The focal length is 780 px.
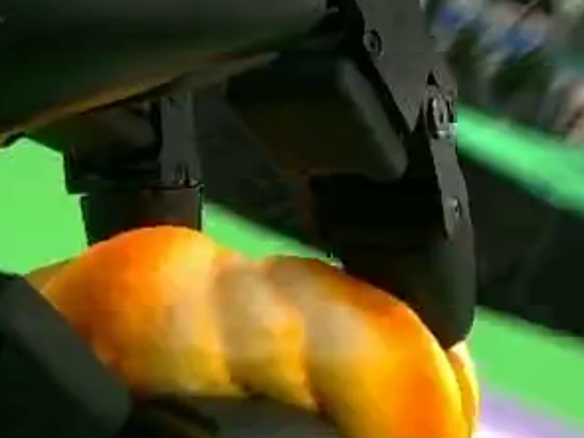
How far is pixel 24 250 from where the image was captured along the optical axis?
427 millimetres

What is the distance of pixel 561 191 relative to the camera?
950 mm

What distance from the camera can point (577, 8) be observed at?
1.541 metres

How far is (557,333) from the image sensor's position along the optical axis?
0.957 m

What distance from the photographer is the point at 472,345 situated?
19.87 inches

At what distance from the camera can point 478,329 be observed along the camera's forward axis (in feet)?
1.789

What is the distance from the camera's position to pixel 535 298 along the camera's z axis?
3.160 feet

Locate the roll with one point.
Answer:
(262, 345)
